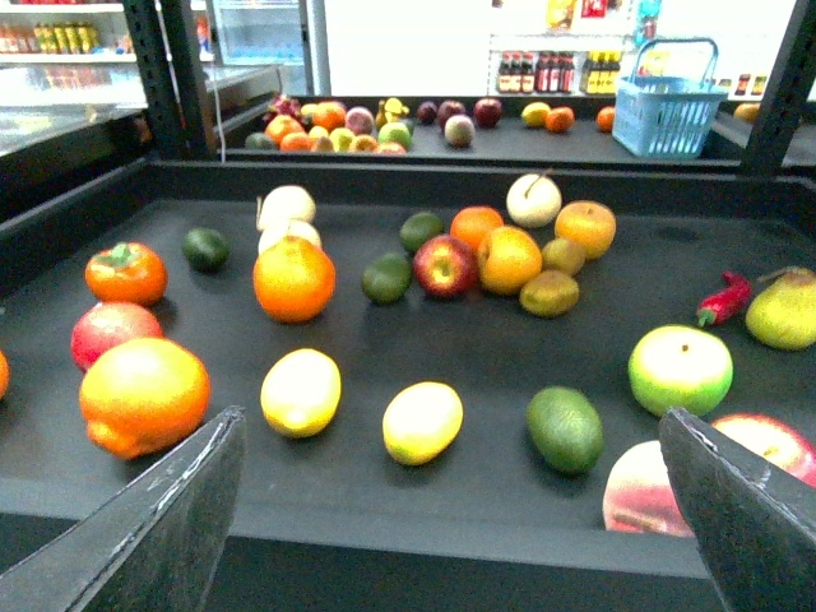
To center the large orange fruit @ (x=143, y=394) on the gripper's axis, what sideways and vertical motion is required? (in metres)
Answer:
Go 0.216 m left and 0.185 m down.
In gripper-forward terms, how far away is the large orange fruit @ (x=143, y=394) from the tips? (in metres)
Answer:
0.234 m more.
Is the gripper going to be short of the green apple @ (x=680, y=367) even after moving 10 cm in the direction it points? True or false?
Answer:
True.
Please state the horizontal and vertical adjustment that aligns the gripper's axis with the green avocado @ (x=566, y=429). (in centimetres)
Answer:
It's 11.8 cm right and 21.3 cm down.
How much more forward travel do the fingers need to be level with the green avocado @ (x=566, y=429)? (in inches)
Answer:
9.0 in.
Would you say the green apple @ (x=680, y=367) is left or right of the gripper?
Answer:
It's right for the green apple @ (x=680, y=367).
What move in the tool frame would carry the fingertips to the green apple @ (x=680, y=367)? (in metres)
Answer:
Move 0.230 m right, 0.195 m down and 0.285 m forward.
